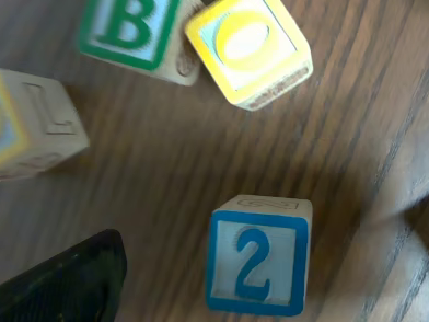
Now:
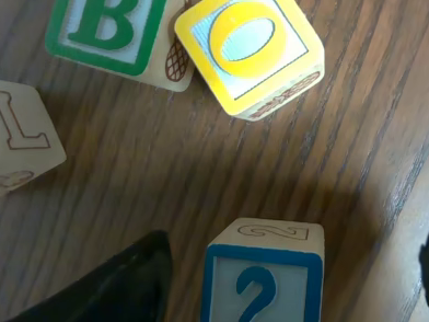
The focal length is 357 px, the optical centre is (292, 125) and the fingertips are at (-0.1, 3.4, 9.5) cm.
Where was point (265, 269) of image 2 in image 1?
[260, 231]
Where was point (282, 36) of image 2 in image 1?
[275, 38]
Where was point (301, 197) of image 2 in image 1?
[293, 177]
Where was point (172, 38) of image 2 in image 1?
[183, 40]
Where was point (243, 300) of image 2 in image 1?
[242, 257]
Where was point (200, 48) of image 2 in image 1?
[207, 48]
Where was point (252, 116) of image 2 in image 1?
[250, 106]
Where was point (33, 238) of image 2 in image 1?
[60, 213]
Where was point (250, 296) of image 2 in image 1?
[248, 253]
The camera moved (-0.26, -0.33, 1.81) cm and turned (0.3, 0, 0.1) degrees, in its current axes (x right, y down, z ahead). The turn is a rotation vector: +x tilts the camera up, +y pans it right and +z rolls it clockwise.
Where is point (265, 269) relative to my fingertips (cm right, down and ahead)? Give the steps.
In image 1: (260, 231)
Lens distortion: small
Without the rotation = (260, 231) rotated by (-0.3, 0, -0.1) degrees = (260, 233)
Shift in y = 233 - 269 = -36 px
Pixels from centre = 233 - 125 = 108 px
Depth = (focal length * move down - pixels from centre * move ahead) / shift = (357 * (-0.33) - 108 * 1.81) / (-36) = (-117.81 - 195.48) / (-36) = -313.29 / (-36) = 8.7 cm
Right of the camera = (x - centre x) * depth / focal length = (265 - 292) * 8.7 / 357 = -0.7 cm
Down from the camera = (y - centre y) * depth / focal length = (269 - 125) * 8.7 / 357 = 3.5 cm
From the fingertips = (right, down, depth) - fingertips = (-0.7, 3.5, 8.7) - (-0.1, 3.4, 9.5) = (-0.6, 0.1, -0.8) cm
Between the fingers? yes
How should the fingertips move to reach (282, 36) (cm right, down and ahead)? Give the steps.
In image 1: (275, 38)
Lens distortion: small
Without the rotation = (275, 38) rotated by (-0.3, 0, -0.1) degrees = (275, 40)
Shift in x = 275 - 282 = -7 px, too small to triangulate
Depth by eye ≈ 8.8 cm
Right of the camera = (x - centre x) * depth / focal length = (282 - 292) * 8.8 / 357 = -0.2 cm
Down from the camera = (y - centre y) * depth / focal length = (36 - 125) * 8.8 / 357 = -2.2 cm
From the fingertips = (right, down, depth) - fingertips = (-0.2, -2.2, 8.8) - (-0.1, 3.4, 9.5) = (-0.1, -5.6, -0.7) cm
Between the fingers? no
